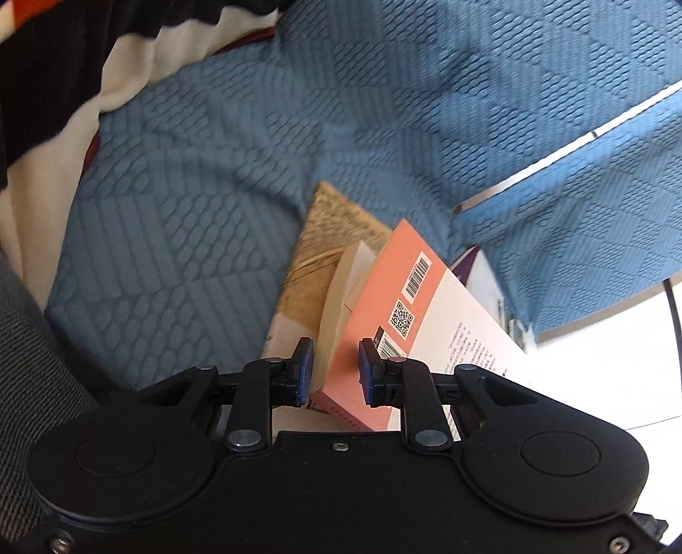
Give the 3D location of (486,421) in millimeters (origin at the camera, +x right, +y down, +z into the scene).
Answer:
(33, 35, 62)

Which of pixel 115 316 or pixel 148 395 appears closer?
pixel 148 395

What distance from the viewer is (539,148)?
0.34m

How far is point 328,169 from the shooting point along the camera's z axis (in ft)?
0.98

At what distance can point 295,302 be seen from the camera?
0.22 m

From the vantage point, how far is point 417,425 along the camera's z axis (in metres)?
0.06

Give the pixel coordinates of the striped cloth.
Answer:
(64, 73)

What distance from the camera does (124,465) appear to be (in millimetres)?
41

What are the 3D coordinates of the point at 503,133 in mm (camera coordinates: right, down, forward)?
(205, -179, 344)

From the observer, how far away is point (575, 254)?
0.44m

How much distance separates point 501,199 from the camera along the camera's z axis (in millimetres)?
394

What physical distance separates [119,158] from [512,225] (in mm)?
479

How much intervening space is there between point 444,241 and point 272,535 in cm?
42.2

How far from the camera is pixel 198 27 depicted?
0.18m

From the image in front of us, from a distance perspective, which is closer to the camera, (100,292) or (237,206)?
(100,292)

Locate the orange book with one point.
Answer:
[375,324]

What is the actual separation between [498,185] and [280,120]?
0.30 metres

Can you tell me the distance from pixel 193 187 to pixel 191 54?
142 millimetres

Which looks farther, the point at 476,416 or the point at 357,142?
the point at 357,142
